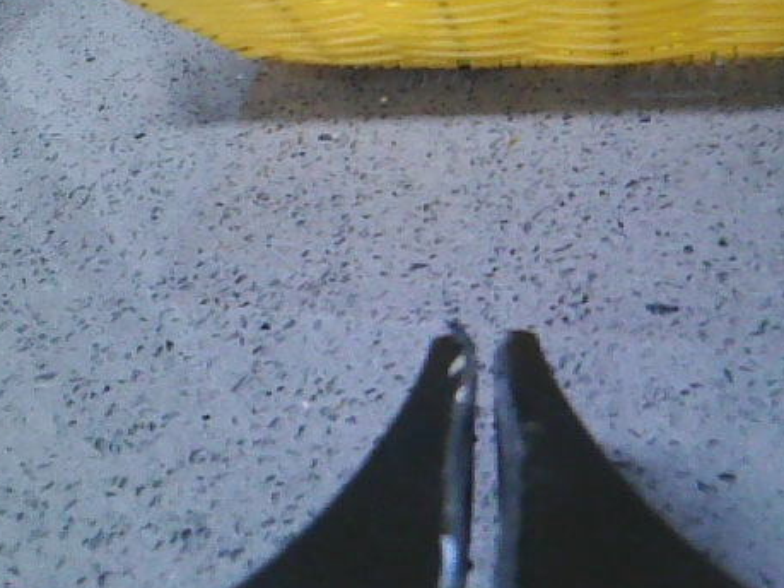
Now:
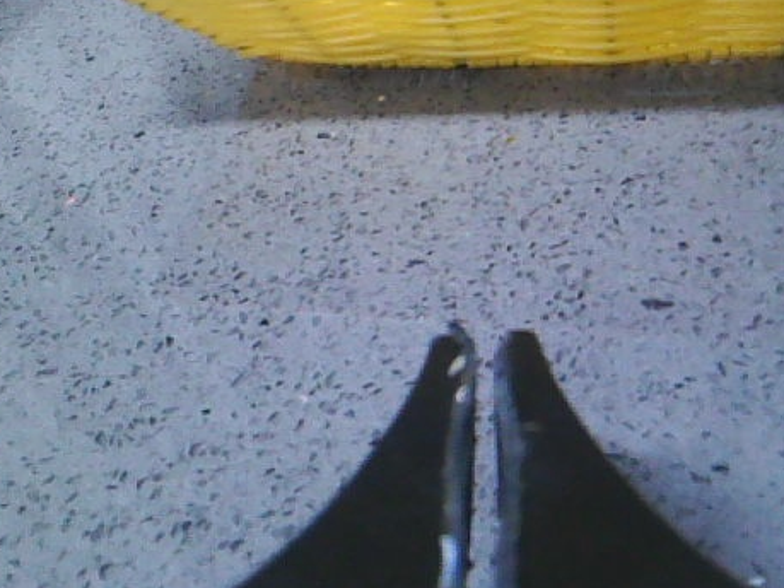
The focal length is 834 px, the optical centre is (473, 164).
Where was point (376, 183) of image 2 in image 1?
[378, 185]
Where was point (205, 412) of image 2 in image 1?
[205, 418]
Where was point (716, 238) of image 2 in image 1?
[722, 242]
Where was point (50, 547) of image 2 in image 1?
[48, 555]
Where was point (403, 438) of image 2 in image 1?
on the gripper
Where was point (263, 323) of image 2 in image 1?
[264, 328]
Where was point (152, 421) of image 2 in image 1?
[152, 427]
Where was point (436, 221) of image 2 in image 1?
[438, 224]
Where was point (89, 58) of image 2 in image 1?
[90, 59]
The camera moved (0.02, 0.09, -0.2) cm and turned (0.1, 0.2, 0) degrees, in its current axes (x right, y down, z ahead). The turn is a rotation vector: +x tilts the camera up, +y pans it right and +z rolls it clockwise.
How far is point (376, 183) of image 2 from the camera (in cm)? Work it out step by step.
Match in image 1: (378, 185)
Lens distortion: small
Corrected for the turn = (378, 185) rotated by (-0.1, -0.2, 0) degrees = (375, 186)
Disparity in y = 186 − 183 = 3 px, too small to triangulate
Depth ≈ 22.2 cm
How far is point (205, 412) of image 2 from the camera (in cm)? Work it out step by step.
Match in image 1: (205, 418)
Lens distortion: small
Corrected for the turn = (205, 418) rotated by (-0.1, -0.2, 0) degrees = (202, 420)
Disparity in y = 420 − 412 = 8 px, too small to triangulate
Depth ≈ 17.2 cm
